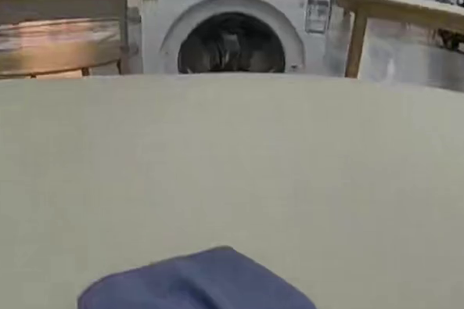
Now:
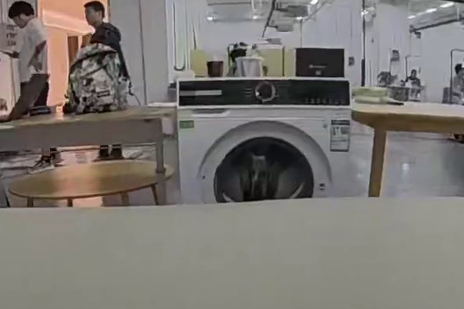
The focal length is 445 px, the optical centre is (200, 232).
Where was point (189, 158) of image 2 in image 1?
[152, 32]
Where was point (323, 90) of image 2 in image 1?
out of view
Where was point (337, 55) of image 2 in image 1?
out of view
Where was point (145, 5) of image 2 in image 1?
out of view
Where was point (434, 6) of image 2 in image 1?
out of view
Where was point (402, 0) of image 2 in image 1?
out of view
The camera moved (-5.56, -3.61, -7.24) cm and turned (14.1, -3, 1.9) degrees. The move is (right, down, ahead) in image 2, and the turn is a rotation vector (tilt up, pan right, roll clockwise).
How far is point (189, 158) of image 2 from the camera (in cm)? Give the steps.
Same point in image 1: (152, 32)
Lens distortion: too large to triangulate
Estimated depth ≈ 151.0 cm
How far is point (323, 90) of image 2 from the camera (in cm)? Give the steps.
Same point in image 1: out of view, so can't triangulate
Estimated depth ≈ 139.4 cm
